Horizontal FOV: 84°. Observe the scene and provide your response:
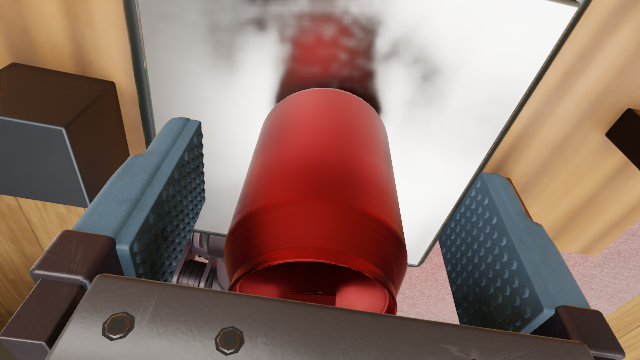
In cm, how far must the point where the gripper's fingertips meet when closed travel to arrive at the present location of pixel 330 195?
3.2

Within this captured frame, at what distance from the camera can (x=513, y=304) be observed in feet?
0.307

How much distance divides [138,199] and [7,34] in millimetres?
243

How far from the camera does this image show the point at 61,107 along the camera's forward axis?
0.219 m

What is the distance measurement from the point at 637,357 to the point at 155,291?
9.890ft

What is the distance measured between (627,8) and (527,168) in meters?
0.120

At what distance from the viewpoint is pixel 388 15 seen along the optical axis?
0.139m

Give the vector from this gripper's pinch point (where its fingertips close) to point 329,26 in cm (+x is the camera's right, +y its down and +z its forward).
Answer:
(-0.1, -6.4, 1.2)

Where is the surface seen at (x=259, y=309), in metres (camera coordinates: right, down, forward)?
(-0.011, 0.023, 0.063)

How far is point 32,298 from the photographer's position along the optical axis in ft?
0.212

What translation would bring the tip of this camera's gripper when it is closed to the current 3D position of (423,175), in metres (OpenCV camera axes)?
(0.050, -0.005, 0.060)

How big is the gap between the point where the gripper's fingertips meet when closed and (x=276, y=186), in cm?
3.2

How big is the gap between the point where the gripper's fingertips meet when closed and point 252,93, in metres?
0.065

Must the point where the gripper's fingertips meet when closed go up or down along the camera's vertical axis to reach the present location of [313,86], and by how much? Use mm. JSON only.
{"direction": "up", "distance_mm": 45}

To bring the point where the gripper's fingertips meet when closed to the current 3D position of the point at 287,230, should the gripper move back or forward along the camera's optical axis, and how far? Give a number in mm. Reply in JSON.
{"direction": "back", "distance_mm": 37}

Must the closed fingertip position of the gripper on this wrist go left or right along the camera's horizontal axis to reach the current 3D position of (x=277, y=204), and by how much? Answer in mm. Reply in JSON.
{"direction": "left", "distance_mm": 17}

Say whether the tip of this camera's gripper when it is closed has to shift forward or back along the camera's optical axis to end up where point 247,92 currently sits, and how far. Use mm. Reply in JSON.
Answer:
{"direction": "forward", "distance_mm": 33}

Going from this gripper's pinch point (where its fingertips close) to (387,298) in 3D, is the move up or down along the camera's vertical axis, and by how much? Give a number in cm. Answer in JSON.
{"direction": "down", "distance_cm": 3.2}

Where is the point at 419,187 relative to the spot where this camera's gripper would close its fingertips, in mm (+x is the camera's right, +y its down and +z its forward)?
(50, 2, 65)

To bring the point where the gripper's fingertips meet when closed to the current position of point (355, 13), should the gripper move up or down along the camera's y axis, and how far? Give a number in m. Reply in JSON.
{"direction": "up", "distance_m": 0.068}
